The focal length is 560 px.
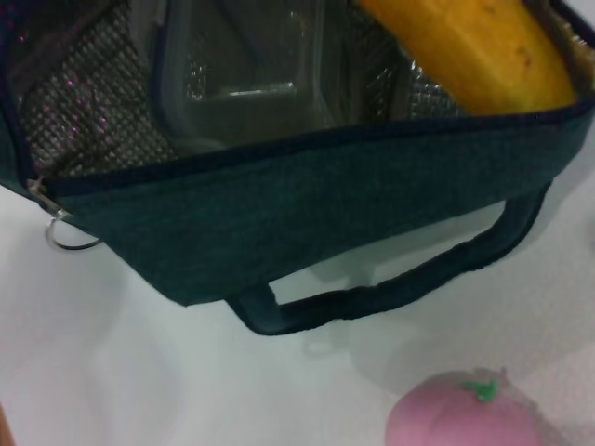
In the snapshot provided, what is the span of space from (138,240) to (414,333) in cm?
14.5

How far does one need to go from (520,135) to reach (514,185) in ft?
0.071

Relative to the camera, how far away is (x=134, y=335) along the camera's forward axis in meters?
0.312

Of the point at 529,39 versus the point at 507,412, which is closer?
the point at 529,39

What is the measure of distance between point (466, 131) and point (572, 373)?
13.8 cm

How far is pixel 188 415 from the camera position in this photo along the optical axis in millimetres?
290

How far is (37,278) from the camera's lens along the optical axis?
0.344 metres

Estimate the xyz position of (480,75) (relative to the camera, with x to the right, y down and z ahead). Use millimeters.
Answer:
(59, -50, 188)

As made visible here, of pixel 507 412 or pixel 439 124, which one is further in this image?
pixel 507 412

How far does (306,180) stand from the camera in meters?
0.178

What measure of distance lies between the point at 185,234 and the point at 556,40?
13.8 centimetres

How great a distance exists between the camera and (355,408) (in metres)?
0.268

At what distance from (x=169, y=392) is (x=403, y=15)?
21.7 centimetres

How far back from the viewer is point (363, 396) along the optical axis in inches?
10.56

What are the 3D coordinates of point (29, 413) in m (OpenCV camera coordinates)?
(-0.152, 0.105, 0.315)

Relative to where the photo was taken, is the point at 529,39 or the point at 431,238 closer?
the point at 529,39

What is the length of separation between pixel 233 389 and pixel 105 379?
0.249 ft

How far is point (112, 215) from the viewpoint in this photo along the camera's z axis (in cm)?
17.9

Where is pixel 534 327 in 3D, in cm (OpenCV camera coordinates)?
(10.4, 4.6, 25.7)

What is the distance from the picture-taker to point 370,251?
0.291m

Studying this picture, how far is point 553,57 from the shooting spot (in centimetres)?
18.7

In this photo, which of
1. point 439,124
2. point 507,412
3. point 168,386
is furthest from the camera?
point 168,386

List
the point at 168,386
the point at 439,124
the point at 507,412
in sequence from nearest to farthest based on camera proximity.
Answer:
1. the point at 439,124
2. the point at 507,412
3. the point at 168,386
